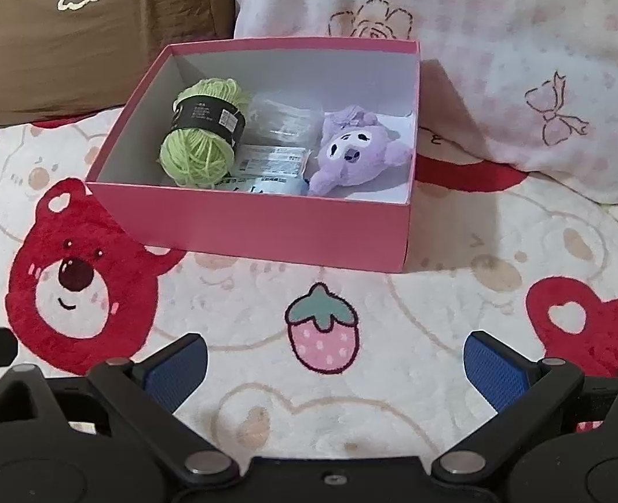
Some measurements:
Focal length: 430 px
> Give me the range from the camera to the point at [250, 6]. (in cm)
The depth is 45.0 centimetres.
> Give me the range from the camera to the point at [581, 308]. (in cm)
The depth is 33.0 centimetres.
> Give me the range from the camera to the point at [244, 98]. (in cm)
The depth is 42.9 centimetres.
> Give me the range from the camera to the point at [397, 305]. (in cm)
The depth is 36.4 centimetres.
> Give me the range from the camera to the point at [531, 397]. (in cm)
The depth is 7.3 centimetres.
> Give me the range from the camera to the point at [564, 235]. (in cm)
The depth is 37.2 centimetres.
